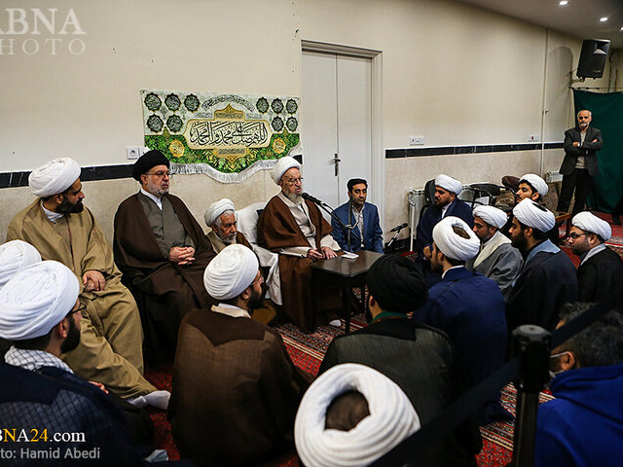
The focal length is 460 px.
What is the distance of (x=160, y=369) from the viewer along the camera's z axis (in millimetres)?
3063

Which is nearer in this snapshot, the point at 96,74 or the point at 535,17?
the point at 96,74

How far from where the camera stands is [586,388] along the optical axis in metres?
1.18

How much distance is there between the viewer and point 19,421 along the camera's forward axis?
114 cm

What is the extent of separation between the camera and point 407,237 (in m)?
6.03

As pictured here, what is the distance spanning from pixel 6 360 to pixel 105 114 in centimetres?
257

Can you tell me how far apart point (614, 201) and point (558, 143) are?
1.49 metres

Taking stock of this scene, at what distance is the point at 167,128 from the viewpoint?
3.87 m

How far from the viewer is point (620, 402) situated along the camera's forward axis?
1131 millimetres

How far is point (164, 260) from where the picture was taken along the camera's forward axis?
10.7 ft

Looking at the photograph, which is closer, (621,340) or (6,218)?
(621,340)

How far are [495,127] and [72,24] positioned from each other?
19.3ft

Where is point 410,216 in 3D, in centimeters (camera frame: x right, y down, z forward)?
(129, -22, 596)

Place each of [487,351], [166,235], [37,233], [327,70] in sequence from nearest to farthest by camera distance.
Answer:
[487,351]
[37,233]
[166,235]
[327,70]

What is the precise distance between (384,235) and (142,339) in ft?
11.5

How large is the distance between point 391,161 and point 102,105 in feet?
11.0

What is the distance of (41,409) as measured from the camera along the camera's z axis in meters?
1.15

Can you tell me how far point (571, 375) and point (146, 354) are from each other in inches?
103

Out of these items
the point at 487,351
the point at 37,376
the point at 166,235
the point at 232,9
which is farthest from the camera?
the point at 232,9

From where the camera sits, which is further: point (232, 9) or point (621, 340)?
point (232, 9)

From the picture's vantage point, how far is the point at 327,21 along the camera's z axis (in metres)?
4.75

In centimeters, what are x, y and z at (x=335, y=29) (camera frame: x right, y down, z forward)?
(25, -215, 484)

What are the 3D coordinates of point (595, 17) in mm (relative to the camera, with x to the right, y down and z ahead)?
(4215, -3216, 6791)
